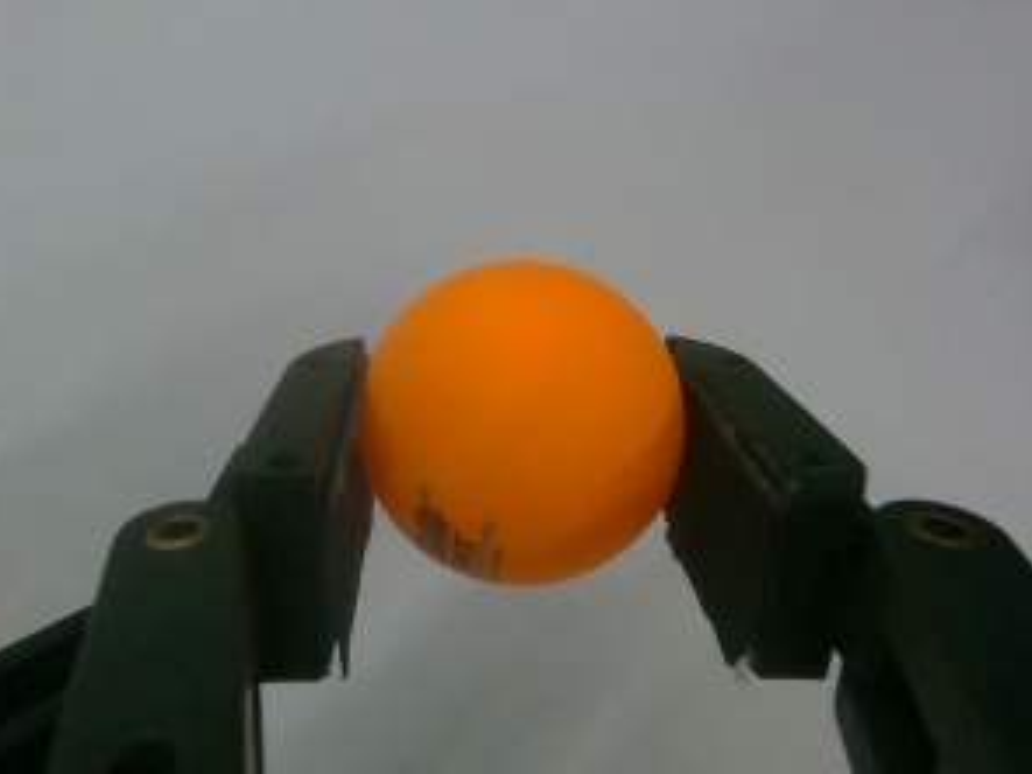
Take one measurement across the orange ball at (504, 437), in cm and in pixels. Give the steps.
True size ≈ 3.5 cm
Endpoints: (408, 534), (633, 309)
Apparent size = √((633 − 408)² + (534 − 309)²) = 318 px
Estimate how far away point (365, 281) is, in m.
0.23
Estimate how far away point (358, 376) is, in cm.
9.3
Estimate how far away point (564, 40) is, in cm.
30.6
